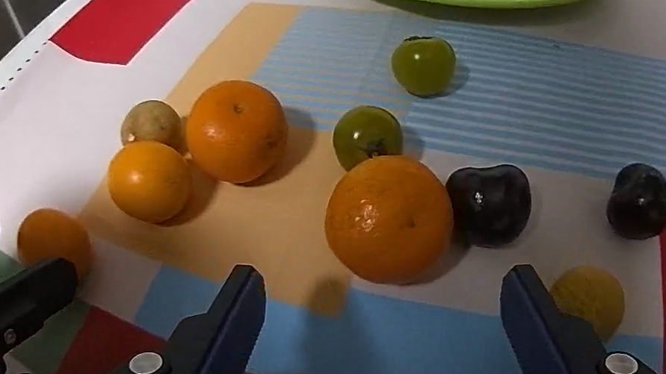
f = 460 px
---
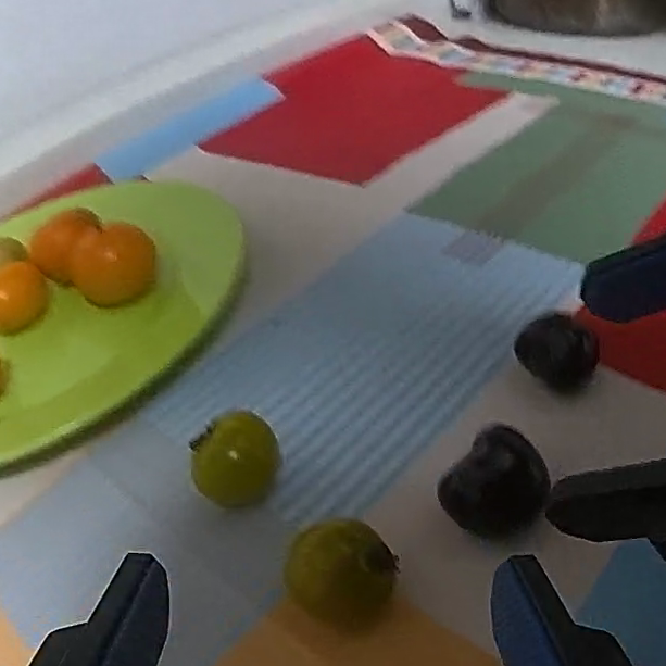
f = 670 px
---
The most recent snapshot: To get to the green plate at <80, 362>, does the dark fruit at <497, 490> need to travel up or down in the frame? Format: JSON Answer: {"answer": "up"}
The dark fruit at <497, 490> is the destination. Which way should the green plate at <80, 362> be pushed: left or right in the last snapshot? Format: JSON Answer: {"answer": "right"}
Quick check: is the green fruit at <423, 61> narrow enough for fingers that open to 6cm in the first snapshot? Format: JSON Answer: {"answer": true}
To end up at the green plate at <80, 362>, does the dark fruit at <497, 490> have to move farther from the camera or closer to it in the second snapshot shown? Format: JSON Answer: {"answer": "farther"}
